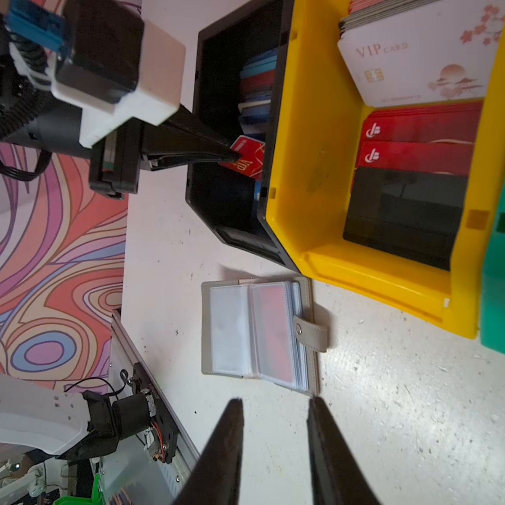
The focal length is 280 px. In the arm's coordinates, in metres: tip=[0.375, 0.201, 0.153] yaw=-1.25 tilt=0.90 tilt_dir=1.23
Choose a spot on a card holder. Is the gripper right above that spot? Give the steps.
Card holder: at (228, 333)
Where the gripper would land: (425, 338)
Offset right in the image: about -0.213 m
Offset up in the image: about -0.029 m
Image right, in the arm's axes = (cos(yaw), sin(yaw)) = (cos(-1.25), sin(-1.25)) = (0.315, -0.949)
Image up, in the arm's axes = (-sin(yaw), cos(yaw)) = (0.949, 0.315)
Move = offset right * image right + offset up * image up = -0.213 * (0.315, -0.949) + (-0.029) * (0.949, 0.315) = (-0.095, 0.193) m
Target = tip + move = (0.375, 0.201) + (-0.095, 0.193) = (0.280, 0.394) m
Distance to move = sqrt((-0.095)^2 + 0.193^2) = 0.215 m
Lined up (within 0.02 m)? 0.215 >= 0.02, so no
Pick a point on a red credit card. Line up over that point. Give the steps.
Red credit card: at (274, 333)
Where the gripper would land: (425, 338)
Offset right in the image: about -0.142 m
Offset up in the image: about -0.018 m
Image right, in the arm's axes = (cos(yaw), sin(yaw)) = (cos(-1.25), sin(-1.25)) = (0.315, -0.949)
Image up, in the arm's axes = (-sin(yaw), cos(yaw)) = (0.949, 0.315)
Move = offset right * image right + offset up * image up = -0.142 * (0.315, -0.949) + (-0.018) * (0.949, 0.315) = (-0.062, 0.129) m
Target = tip + move = (0.375, 0.201) + (-0.062, 0.129) = (0.313, 0.330) m
Distance to move = sqrt((-0.062)^2 + 0.129^2) = 0.143 m
Lined up before the move (within 0.02 m)? 0.143 >= 0.02, so no
